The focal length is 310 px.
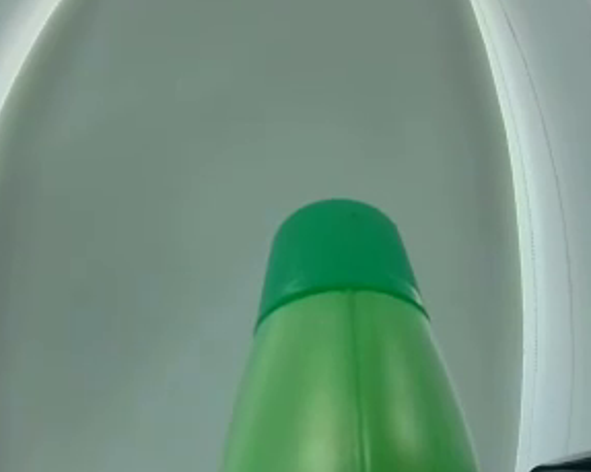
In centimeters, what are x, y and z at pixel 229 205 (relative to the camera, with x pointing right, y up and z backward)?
(-7.5, 3.6, -36.7)

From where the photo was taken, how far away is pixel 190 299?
1.078 feet

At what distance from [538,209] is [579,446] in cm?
32.1

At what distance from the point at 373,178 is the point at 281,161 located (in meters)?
0.114

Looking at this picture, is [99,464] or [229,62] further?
[229,62]

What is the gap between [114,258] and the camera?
337 millimetres

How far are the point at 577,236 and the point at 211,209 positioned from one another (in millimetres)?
444

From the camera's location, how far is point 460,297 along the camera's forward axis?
1.164 feet

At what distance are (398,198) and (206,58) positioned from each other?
12.78 inches

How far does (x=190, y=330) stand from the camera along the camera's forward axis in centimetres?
31.8

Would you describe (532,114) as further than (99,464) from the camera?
Yes

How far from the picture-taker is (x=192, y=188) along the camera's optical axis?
1.213 ft

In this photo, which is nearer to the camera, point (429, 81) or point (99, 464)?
point (99, 464)

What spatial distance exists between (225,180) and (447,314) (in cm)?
31.1

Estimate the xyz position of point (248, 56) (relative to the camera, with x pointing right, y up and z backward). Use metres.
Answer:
(-0.068, 0.255, -0.443)

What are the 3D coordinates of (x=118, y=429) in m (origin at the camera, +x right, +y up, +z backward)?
(-0.204, -0.197, -0.276)

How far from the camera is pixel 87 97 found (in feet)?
1.329

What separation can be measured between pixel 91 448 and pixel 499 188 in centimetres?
62.7

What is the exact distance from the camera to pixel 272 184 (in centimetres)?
37.9

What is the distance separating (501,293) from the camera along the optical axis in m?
0.361

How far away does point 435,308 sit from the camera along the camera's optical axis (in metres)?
0.348
